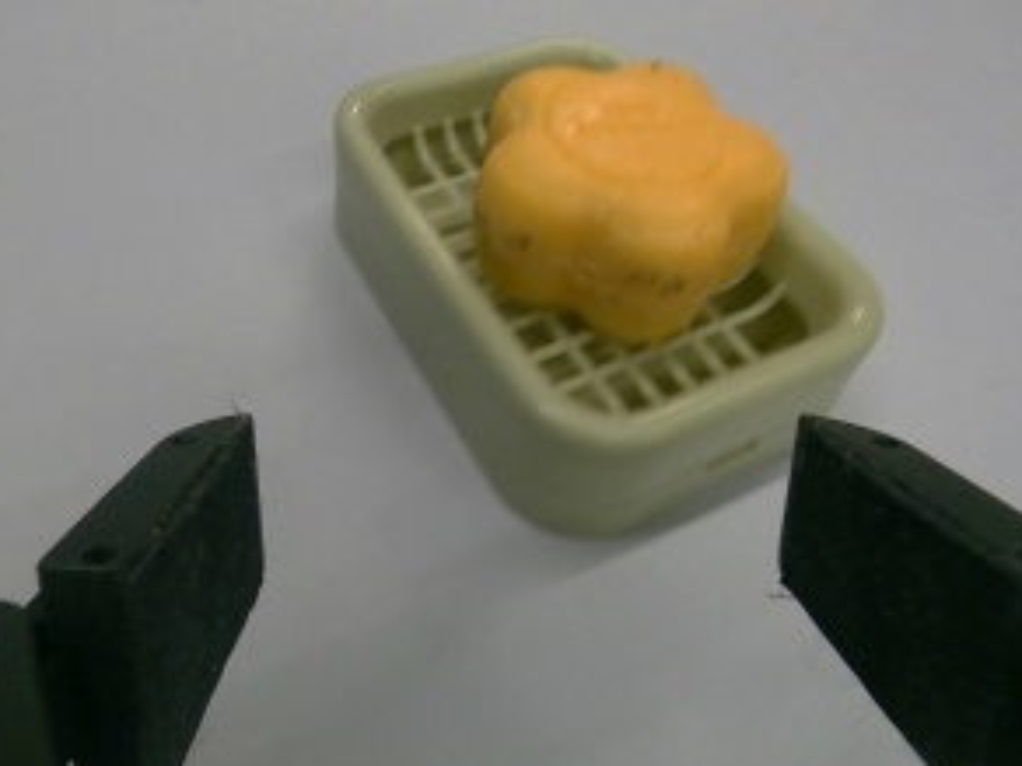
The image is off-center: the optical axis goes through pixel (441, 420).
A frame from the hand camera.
1. where is the orange flower-shaped soap relative to the camera? answer as x, y, z in inches, using x right, y up, z backward.
(1.4, 1.8, -5.6)
